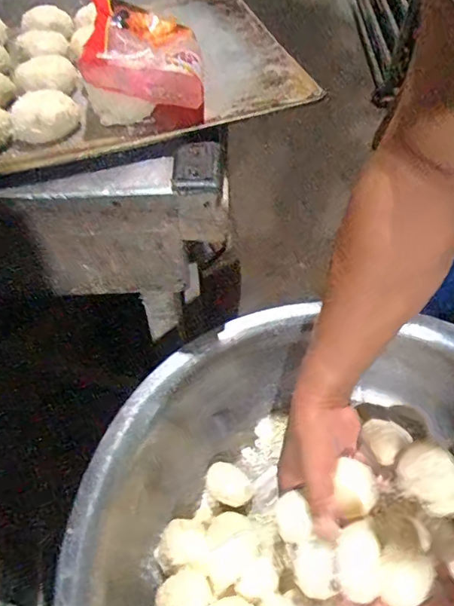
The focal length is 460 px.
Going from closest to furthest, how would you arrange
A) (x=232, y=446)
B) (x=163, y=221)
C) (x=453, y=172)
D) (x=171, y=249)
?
(x=453, y=172) → (x=163, y=221) → (x=171, y=249) → (x=232, y=446)

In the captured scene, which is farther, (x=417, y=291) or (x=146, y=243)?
(x=146, y=243)

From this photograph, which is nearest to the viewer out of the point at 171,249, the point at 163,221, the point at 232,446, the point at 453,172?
the point at 453,172

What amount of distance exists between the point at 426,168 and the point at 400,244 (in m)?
0.06

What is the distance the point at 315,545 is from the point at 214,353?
0.21m

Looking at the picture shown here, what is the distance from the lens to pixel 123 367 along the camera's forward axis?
65.4cm

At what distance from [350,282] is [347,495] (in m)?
0.20

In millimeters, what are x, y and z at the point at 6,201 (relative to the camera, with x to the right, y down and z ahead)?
(-199, -92, 419)

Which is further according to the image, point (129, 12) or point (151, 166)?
point (129, 12)

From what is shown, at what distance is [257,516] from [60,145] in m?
0.45

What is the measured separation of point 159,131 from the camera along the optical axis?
17.17 inches

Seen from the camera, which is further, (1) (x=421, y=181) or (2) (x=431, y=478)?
(2) (x=431, y=478)

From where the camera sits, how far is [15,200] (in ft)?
1.38

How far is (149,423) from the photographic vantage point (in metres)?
0.49

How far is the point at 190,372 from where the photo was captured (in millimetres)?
499

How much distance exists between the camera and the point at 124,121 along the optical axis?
1.459 ft

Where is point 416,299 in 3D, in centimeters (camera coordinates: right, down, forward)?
(16.9, -0.3, 41.3)

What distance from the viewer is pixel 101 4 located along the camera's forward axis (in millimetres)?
490

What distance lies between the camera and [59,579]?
0.38m

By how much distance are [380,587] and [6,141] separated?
49.7 centimetres

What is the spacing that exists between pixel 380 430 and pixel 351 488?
102 mm

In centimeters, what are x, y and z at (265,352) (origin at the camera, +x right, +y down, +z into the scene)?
(4.5, 5.8, 55.1)

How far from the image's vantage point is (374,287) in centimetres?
40.7
